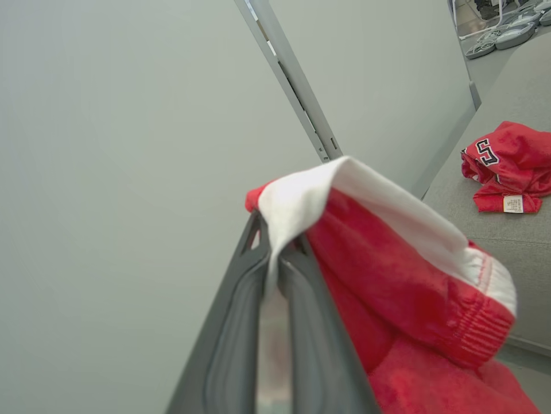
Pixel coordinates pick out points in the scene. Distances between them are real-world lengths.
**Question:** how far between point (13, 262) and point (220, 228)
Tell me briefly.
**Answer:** Approximately 0.363 meters.

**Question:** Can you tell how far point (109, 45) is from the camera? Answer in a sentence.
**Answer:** I'd estimate 0.465 meters.

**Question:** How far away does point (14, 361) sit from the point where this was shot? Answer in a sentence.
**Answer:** The depth is 0.404 meters.

